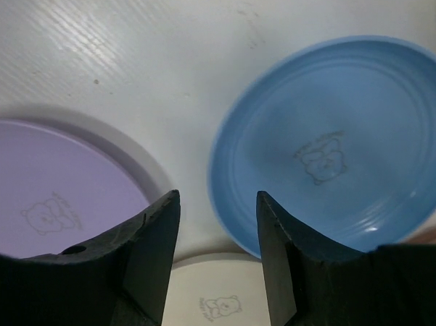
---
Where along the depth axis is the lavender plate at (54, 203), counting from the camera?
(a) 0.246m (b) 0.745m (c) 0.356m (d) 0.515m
(a) 0.246m
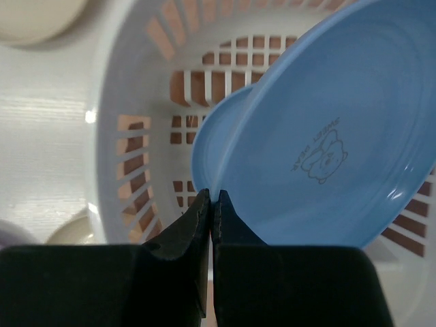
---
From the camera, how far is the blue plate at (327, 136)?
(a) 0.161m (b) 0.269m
(a) 0.161m
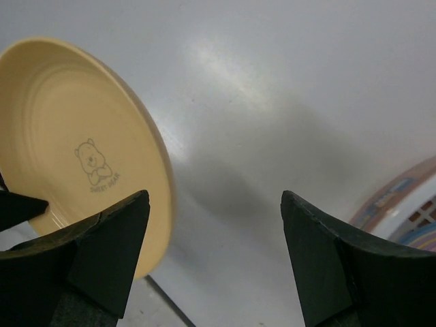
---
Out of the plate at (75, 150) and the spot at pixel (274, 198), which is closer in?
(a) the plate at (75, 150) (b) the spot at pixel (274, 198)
(a) the plate at (75, 150)
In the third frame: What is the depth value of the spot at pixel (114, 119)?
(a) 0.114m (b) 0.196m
(b) 0.196m
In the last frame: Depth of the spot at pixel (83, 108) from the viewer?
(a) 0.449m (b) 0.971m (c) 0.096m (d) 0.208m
(d) 0.208m
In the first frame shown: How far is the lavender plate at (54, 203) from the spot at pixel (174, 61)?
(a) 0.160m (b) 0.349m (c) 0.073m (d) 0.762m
(a) 0.160m
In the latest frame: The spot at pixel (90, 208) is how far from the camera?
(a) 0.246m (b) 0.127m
(a) 0.246m
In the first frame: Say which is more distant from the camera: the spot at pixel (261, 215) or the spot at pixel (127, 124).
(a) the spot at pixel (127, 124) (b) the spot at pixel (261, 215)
(a) the spot at pixel (127, 124)
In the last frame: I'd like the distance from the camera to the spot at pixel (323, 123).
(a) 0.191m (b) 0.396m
(b) 0.396m
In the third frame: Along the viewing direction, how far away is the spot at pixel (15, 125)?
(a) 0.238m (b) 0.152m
(a) 0.238m
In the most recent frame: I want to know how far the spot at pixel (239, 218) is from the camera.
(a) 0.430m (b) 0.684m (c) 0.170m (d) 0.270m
(a) 0.430m
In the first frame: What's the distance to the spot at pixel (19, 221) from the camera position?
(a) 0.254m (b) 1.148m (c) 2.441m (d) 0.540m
(a) 0.254m
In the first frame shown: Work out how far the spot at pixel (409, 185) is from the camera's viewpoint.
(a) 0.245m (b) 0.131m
(a) 0.245m
